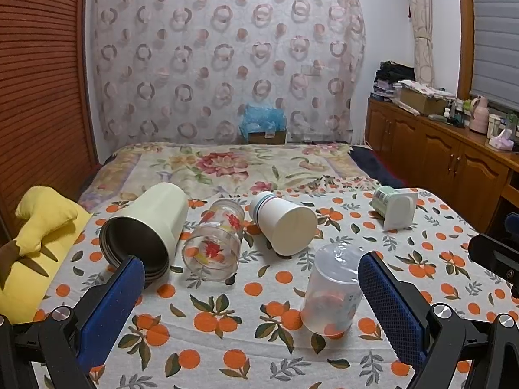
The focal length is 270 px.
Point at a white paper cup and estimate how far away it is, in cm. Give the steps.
Location: (289, 226)
Edge pixels: (263, 233), (303, 205)
Span in the image = sqrt((303 - 263)**2 + (233 - 205)**2) = 49 px
Physical span ~ 6.1 cm
Depth = focal length * physical span / span in the image = 270 * 6.1 / 49 = 33.6 cm
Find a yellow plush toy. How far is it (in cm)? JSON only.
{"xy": [44, 255], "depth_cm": 42.7}
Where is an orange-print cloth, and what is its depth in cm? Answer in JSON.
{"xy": [210, 364], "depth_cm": 20.0}
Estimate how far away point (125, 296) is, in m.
0.088
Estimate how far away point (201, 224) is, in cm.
30.3
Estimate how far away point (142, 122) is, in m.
2.099
